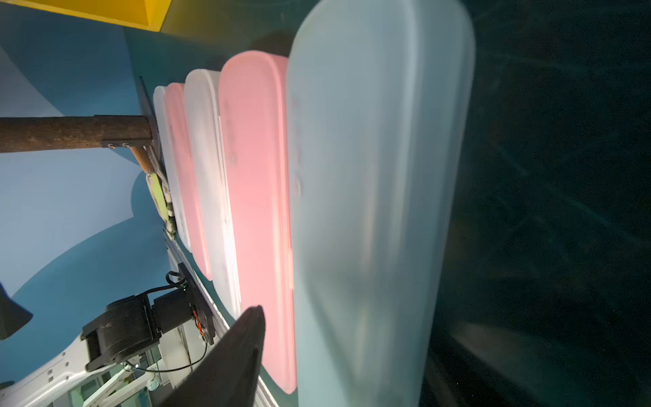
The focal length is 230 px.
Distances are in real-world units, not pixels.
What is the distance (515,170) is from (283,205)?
0.10 metres

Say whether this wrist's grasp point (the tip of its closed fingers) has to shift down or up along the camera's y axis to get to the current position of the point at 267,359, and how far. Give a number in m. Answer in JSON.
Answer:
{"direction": "down", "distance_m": 0.072}

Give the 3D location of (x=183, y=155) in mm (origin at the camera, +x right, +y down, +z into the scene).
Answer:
(-157, -37, 252)

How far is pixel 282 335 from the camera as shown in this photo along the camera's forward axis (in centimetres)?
14.9

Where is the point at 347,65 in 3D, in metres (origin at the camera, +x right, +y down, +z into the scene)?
(0.006, -0.035, 0.068)

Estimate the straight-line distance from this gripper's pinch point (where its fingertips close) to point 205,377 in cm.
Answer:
4.8

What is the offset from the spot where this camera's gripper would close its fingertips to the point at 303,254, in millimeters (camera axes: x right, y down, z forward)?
(-10, -24, 7)

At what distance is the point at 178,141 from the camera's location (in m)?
0.25

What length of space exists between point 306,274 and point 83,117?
21.54 inches

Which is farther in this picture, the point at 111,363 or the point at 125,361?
the point at 125,361

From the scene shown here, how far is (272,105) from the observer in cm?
11.4

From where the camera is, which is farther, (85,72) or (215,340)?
(85,72)

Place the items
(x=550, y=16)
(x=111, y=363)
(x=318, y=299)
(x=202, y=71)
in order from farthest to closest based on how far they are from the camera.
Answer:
(x=111, y=363) > (x=202, y=71) > (x=318, y=299) > (x=550, y=16)

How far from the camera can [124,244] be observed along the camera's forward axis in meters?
0.64

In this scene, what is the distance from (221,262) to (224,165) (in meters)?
0.10

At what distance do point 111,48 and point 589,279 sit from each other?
2.607ft

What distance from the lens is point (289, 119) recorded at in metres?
0.10

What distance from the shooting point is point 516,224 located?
0.07 m

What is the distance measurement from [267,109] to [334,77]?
56 mm

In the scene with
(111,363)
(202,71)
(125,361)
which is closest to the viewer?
(202,71)

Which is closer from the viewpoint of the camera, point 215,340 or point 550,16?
point 550,16

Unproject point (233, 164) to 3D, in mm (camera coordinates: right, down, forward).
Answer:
(-65, -18, 159)

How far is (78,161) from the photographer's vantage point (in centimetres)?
53.9

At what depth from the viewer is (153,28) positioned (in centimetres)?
28.8

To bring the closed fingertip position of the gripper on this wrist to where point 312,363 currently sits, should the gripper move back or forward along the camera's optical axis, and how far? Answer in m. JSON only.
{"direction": "forward", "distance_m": 0.018}

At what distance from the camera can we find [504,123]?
6.3 cm

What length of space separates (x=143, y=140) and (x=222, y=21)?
42.6 centimetres
